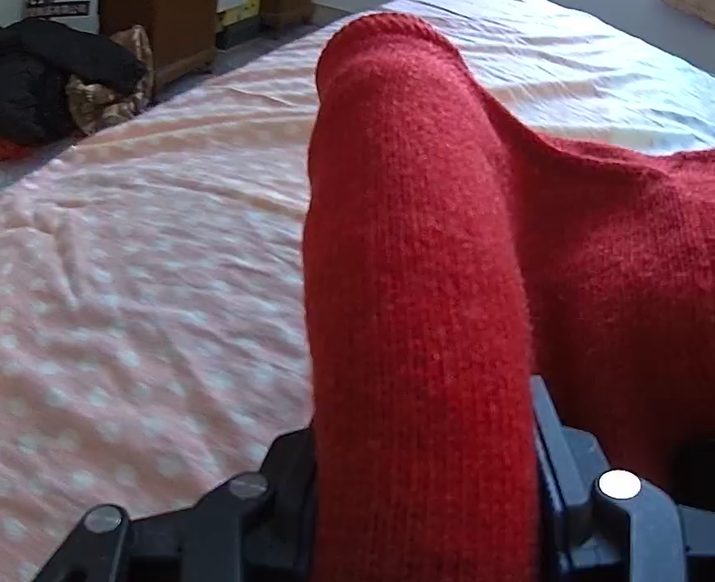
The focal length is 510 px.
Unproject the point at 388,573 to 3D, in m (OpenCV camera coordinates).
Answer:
(0.003, 0.043, 0.068)

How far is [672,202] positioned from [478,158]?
0.059 m

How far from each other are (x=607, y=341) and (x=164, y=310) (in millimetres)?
190

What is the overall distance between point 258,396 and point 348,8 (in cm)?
235.9

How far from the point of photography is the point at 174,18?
1366mm

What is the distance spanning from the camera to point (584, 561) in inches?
2.45

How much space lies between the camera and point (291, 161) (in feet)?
1.059

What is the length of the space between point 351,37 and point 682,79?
1069 mm

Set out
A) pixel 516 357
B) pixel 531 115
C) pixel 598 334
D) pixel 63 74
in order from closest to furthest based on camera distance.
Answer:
pixel 516 357
pixel 598 334
pixel 531 115
pixel 63 74

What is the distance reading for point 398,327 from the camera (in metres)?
0.087

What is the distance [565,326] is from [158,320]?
0.177 m

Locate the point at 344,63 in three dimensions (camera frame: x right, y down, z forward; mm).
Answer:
(-6, -75, 155)

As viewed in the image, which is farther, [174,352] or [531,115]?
[531,115]

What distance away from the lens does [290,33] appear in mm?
2015

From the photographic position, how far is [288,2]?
1933 mm

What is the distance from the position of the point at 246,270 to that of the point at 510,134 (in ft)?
0.510

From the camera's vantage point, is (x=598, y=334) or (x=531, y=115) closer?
(x=598, y=334)

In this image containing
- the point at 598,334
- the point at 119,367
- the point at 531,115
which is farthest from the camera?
the point at 531,115

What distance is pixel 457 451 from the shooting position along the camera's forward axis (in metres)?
0.076

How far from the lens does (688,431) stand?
0.100 meters

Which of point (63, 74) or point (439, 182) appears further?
point (63, 74)

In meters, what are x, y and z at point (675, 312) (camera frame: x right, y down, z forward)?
(0.077, 0.006, 0.105)

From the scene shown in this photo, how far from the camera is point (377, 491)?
7.4 centimetres
